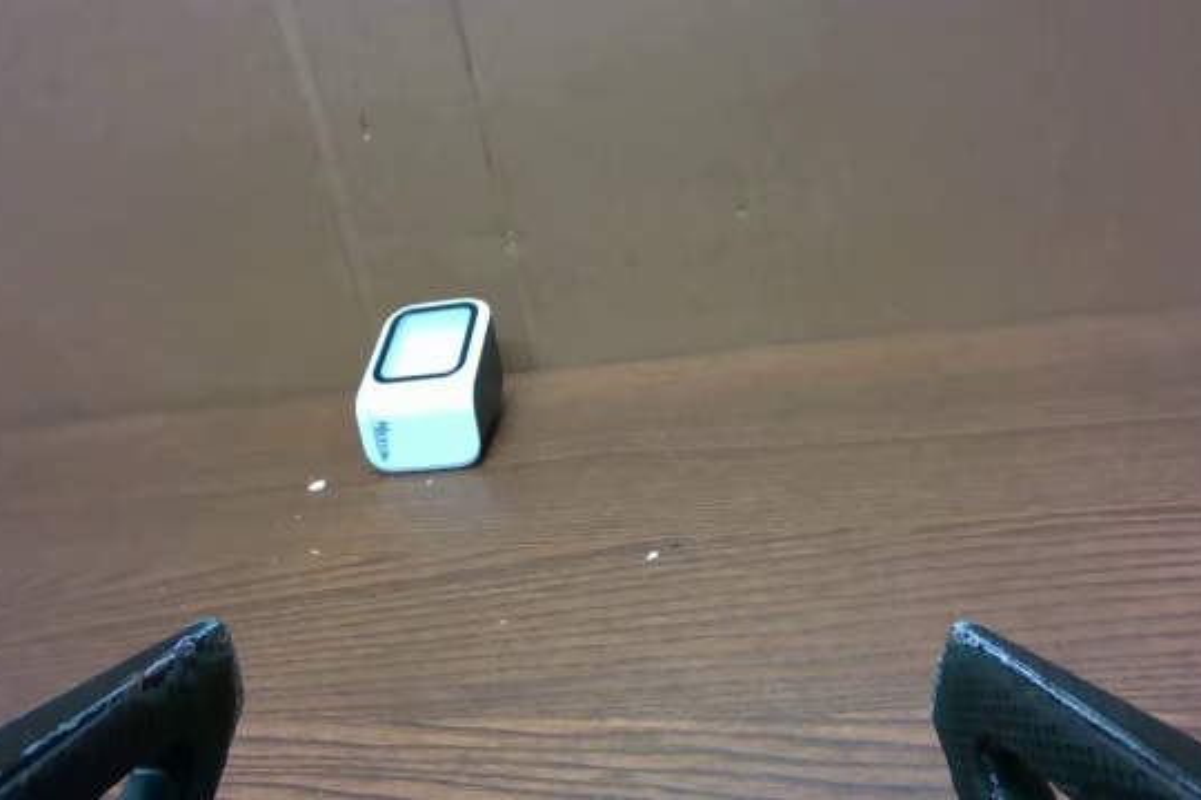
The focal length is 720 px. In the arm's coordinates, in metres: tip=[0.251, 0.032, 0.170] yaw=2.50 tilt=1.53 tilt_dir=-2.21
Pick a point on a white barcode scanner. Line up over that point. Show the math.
White barcode scanner: pixel (428, 396)
Going straight down, the gripper lands: below the image
Offset right in the image ≈ -0.134 m
Offset up in the image ≈ 0.380 m
Image right, in the arm's axes = (cos(yaw), sin(yaw)) = (cos(2.50), sin(2.50)) = (-0.801, 0.598)
Image up, in the arm's axes = (-sin(yaw), cos(yaw)) = (-0.598, -0.801)
Move = offset right * image right + offset up * image up = -0.134 * (-0.801, 0.598) + 0.380 * (-0.598, -0.801) = (-0.120, -0.385) m
Goal = tip + move = (0.251, 0.032) + (-0.120, -0.385) = (0.131, -0.353) m
Length of the move = sqrt((-0.120)^2 + (-0.385)^2) = 0.403 m
Already lined up (within 0.02 m)? 0.403 >= 0.02, so no
